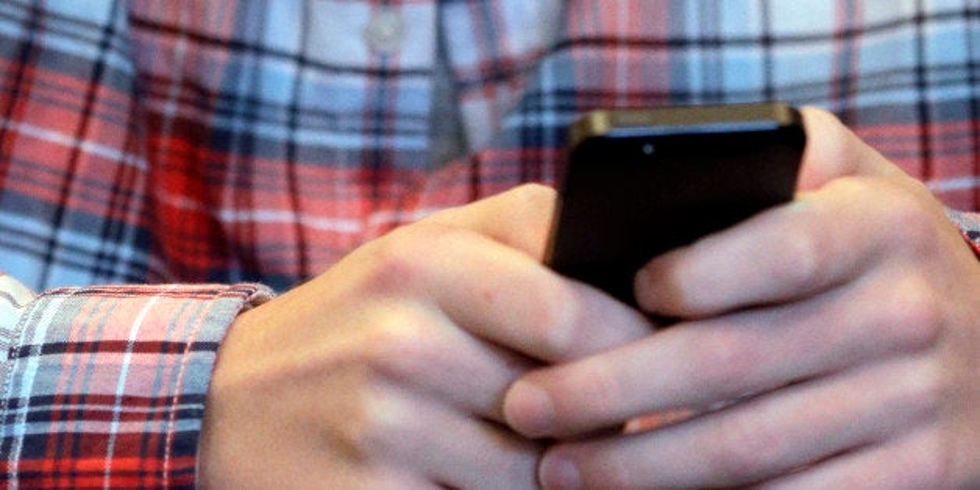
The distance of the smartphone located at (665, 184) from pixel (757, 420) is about 73 mm.
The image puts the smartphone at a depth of 362 mm.
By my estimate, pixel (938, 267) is 414 mm from the camera.
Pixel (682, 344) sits 386 mm from the camera.
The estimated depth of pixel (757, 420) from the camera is 393 mm.
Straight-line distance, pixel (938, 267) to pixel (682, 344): 81 mm.
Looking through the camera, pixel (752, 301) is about 382 mm away.
